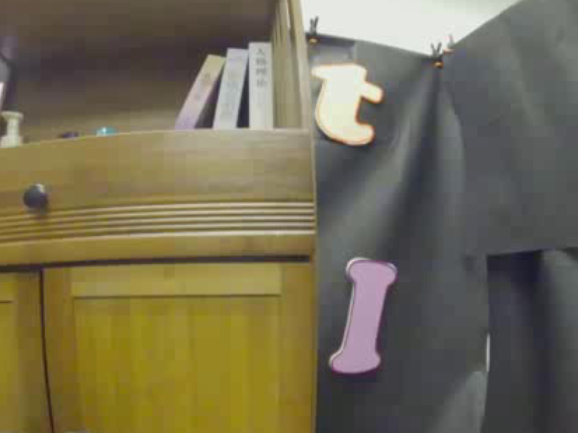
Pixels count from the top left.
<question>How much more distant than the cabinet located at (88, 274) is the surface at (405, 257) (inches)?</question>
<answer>Roughly 28.3 inches.</answer>
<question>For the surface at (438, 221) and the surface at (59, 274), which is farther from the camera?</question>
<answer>My answer is the surface at (438, 221).</answer>
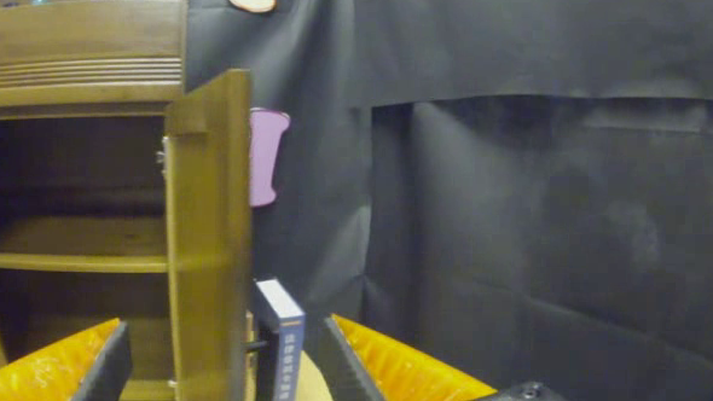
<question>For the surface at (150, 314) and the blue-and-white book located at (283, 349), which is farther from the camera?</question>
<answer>My answer is the surface at (150, 314).</answer>
